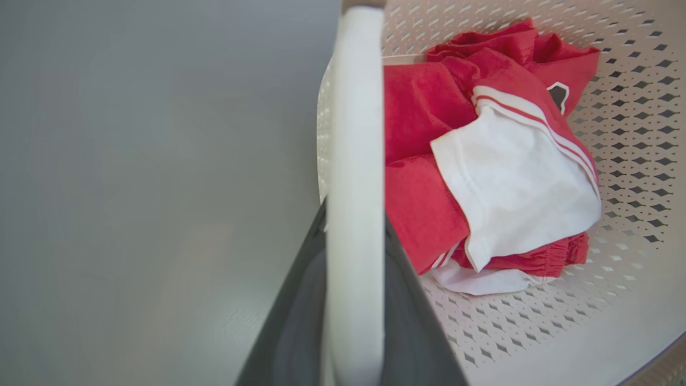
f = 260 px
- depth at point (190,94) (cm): 22.8
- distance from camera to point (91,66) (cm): 26.6
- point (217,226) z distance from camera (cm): 23.1
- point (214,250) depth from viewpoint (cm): 23.2
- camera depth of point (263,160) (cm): 22.9
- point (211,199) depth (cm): 23.1
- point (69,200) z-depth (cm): 25.3
